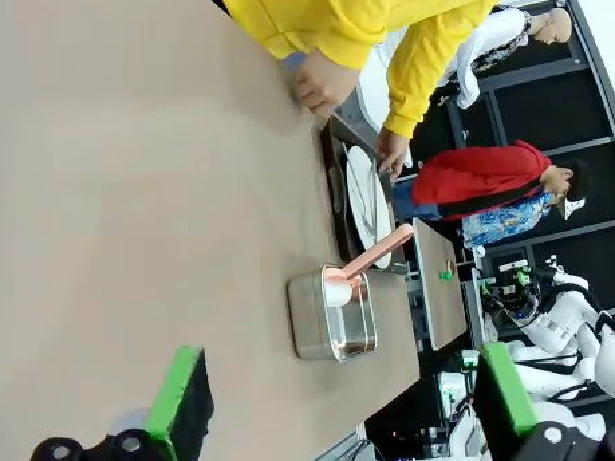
Q1. Please report the distance between the lens and the point at 190,333. (Unit: mm) Tell me briefly.
A1. I'd estimate 426 mm.

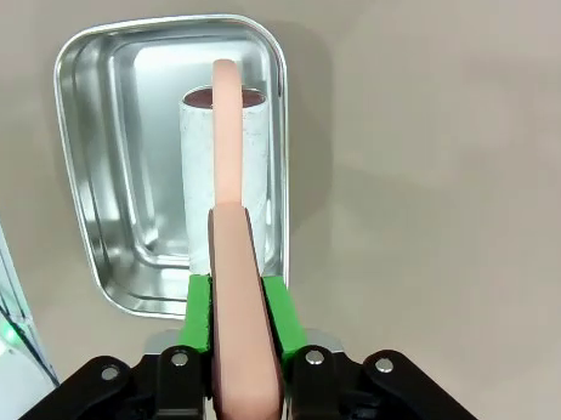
Q2. Please report the distance between the lens and the roll at pixel 198,171. (Unit: mm) Tell me briefly.
A2. I'd estimate 201 mm.

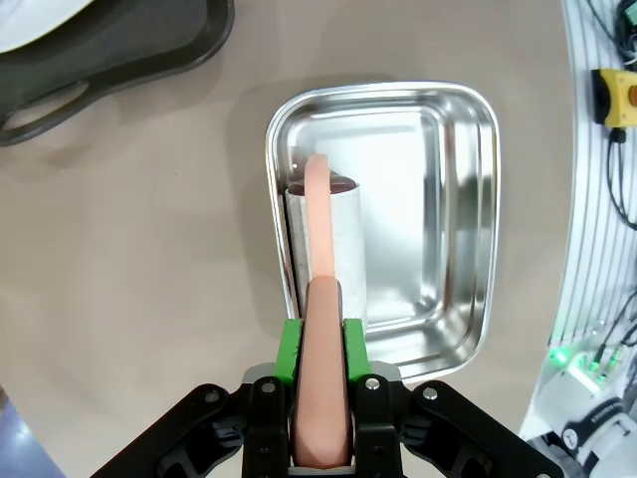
Q3. Please report the distance between the lens and the roll at pixel 348,253. (Unit: mm) Tell me briefly.
A3. I'd estimate 196 mm.

